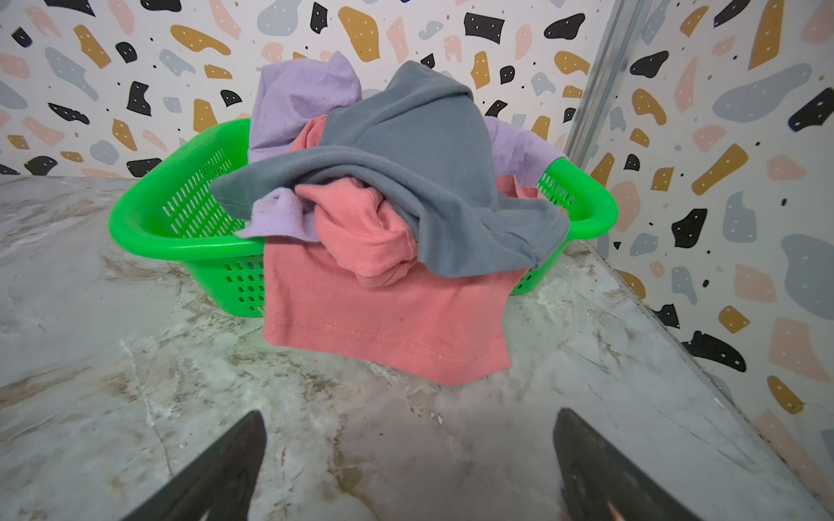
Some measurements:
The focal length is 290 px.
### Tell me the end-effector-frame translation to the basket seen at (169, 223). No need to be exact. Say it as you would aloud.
left by eighteen centimetres, then up by one centimetre, then forward by fifteen centimetres

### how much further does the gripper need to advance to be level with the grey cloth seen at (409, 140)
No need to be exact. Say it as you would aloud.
twenty centimetres

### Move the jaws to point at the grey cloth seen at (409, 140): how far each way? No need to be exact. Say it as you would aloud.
right by zero centimetres, then up by six centimetres

